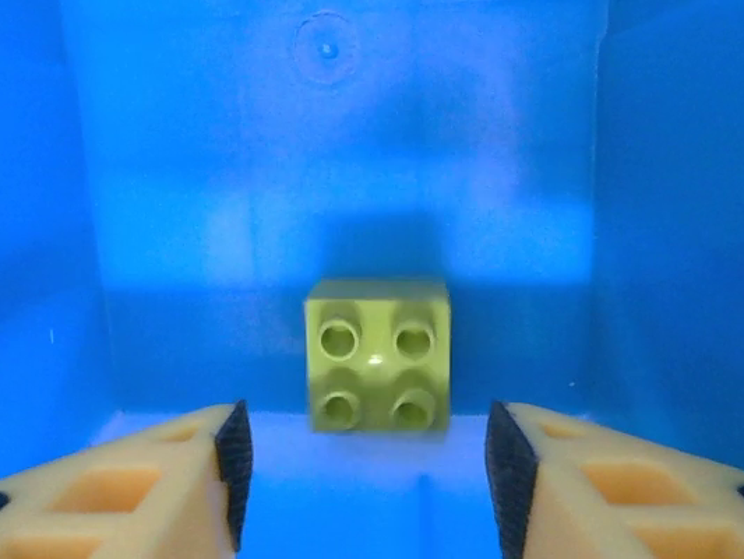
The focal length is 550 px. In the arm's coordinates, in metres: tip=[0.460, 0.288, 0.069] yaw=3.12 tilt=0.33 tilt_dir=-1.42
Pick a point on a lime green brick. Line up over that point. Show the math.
Lime green brick: pixel (378, 354)
Spot straight below the gripper: (374, 370)
Gap right in the picture ≈ 0.001 m
Gap up in the picture ≈ 0.003 m
Picture right, in the arm's axes = (cos(yaw), sin(yaw)) = (cos(3.12), sin(3.12)) = (-1.000, 0.022)
Picture up, in the arm's axes = (-sin(yaw), cos(yaw)) = (-0.022, -1.000)
Move = gap right × picture right + gap up × picture up = 0.001 × (-1.000, 0.022) + 0.003 × (-0.022, -1.000) = (-0.001, -0.003) m
New position = tip + move = (0.460, 0.288) + (-0.001, -0.003) = (0.459, 0.285) m
Length of the move = √((-0.001)² + (-0.003)²) = 0.003 m
Already lined up (within 0.02 m)? 0.003 < 0.02, so yes
